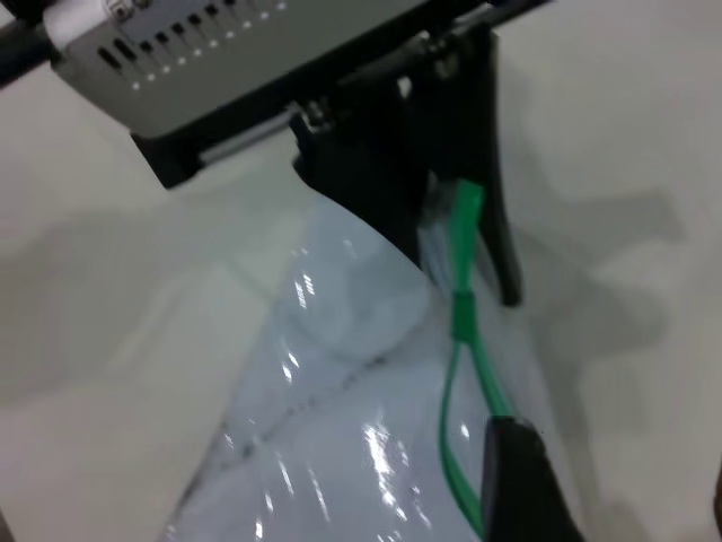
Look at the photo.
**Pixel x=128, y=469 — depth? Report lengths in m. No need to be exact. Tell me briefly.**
Seen from the camera, pixel x=128, y=469 lies at a depth of 0.38 m.

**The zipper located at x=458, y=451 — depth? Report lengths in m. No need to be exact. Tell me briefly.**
Seen from the camera, the zipper located at x=458, y=451 lies at a depth of 0.32 m.

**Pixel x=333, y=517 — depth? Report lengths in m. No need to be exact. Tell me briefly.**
Seen from the camera, pixel x=333, y=517 lies at a depth of 0.33 m.

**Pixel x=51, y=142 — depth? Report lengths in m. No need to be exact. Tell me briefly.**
Seen from the camera, pixel x=51, y=142 lies at a depth of 0.50 m.

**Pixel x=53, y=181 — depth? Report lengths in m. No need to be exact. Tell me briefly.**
Seen from the camera, pixel x=53, y=181 lies at a depth of 0.49 m.

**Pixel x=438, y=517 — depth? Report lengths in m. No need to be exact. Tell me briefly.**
Seen from the camera, pixel x=438, y=517 lies at a depth of 0.31 m.

